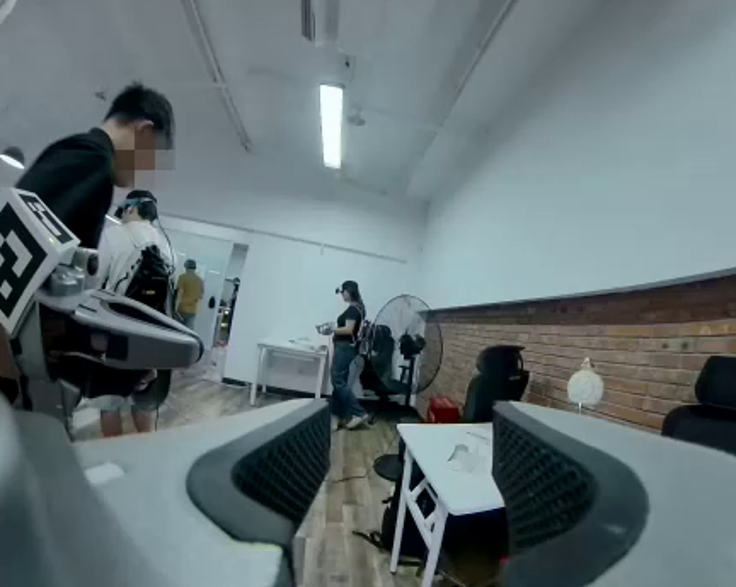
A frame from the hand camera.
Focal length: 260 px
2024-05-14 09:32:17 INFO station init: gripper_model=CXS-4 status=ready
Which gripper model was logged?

The logged gripper model is CXS-4.

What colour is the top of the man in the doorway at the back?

Mustard yellow

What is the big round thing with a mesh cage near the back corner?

A large fan

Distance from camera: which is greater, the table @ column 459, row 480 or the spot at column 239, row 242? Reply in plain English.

the spot at column 239, row 242

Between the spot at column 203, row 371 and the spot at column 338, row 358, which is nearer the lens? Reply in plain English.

The spot at column 338, row 358 is closer to the camera.

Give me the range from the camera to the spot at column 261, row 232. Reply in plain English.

3.59 m, roughly.

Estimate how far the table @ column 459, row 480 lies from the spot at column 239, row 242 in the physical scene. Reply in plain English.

About 3.86 m apart.

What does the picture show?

A wide-angle view past two gripper jaws of a room with several people, white tables, black chairs, a large fan and a partly brick wall.

